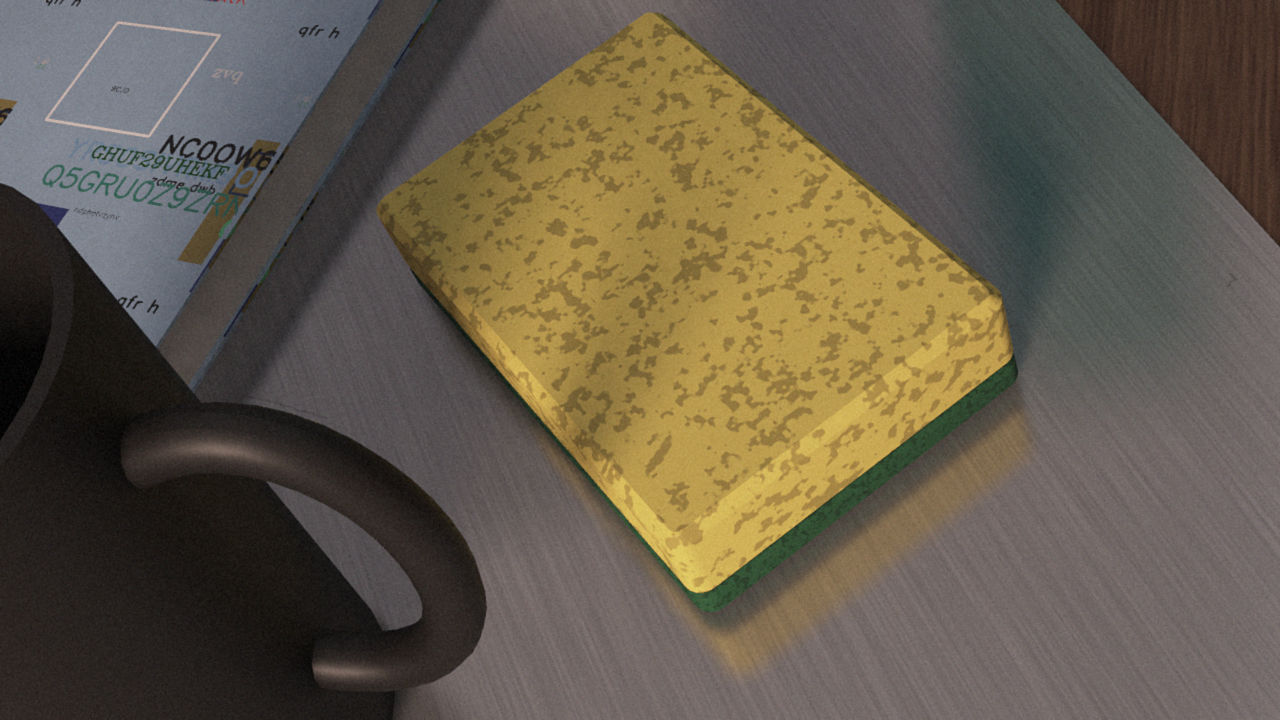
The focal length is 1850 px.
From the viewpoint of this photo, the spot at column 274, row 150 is 40.4 cm away.
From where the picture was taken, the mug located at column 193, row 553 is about 27.0 cm away.
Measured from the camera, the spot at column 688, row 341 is 32.9 cm away.
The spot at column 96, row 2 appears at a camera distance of 45.5 cm.
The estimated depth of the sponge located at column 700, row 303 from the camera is 33.3 cm.
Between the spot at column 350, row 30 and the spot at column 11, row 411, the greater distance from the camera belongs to the spot at column 350, row 30.
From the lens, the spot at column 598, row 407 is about 32.6 cm away.
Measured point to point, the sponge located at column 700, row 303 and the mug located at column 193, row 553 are 10.6 cm apart.
